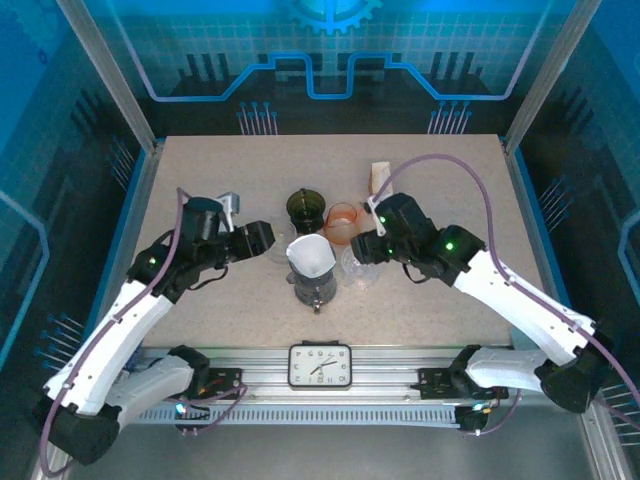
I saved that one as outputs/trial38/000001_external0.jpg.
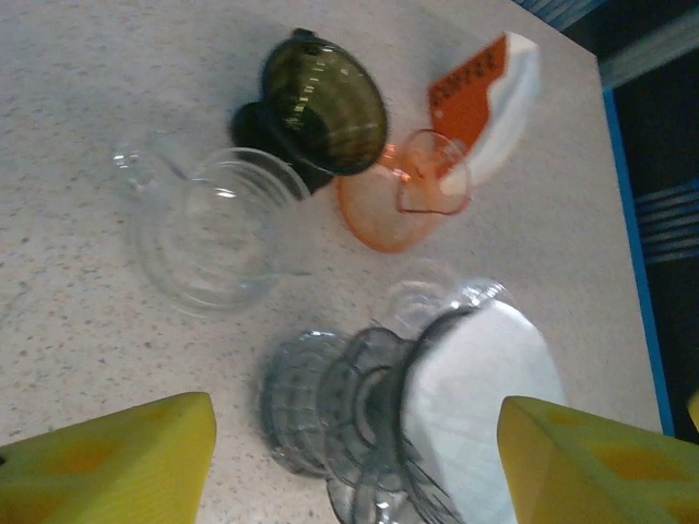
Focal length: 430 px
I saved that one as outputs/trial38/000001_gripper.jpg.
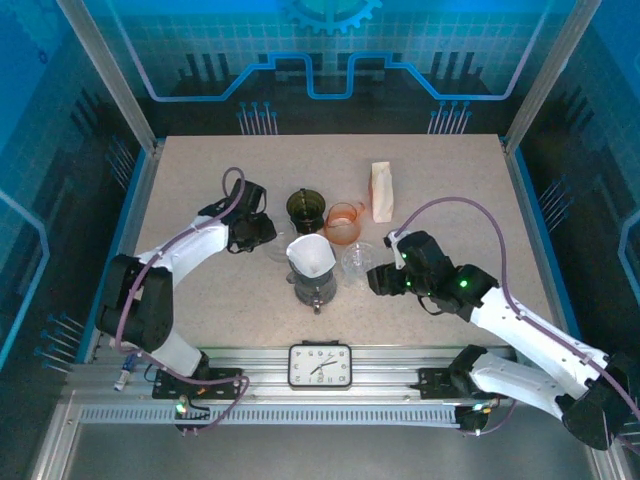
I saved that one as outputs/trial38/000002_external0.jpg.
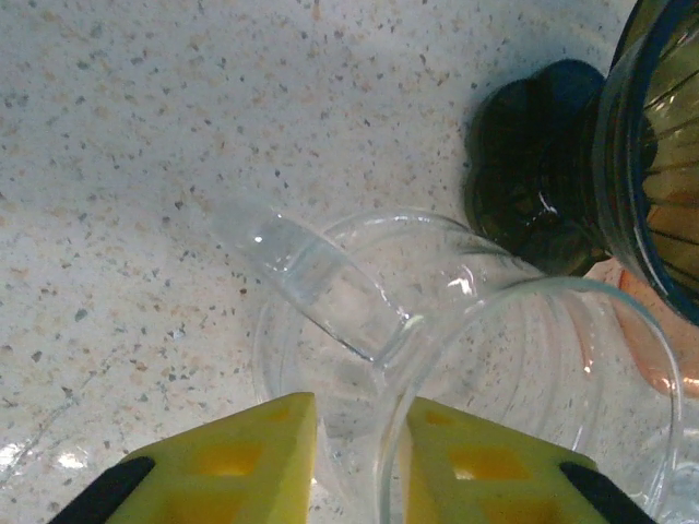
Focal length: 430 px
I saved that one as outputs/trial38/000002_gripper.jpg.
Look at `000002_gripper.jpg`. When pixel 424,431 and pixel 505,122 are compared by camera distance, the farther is pixel 505,122.
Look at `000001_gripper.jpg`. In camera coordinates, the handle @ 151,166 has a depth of 307 millimeters.
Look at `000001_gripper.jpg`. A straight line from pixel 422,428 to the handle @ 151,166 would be 260 millimeters long.
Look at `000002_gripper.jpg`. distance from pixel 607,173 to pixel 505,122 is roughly 70 millimeters
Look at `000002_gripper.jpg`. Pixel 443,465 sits 63 millimeters from the camera.
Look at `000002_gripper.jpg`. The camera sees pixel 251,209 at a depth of 157 millimeters.
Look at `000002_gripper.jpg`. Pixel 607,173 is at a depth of 114 millimeters.
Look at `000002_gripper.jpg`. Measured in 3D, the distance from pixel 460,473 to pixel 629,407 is 208 millimeters.
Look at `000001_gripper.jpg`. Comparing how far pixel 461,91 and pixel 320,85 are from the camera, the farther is pixel 461,91.
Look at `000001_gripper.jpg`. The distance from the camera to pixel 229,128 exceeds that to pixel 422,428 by 182 millimeters.
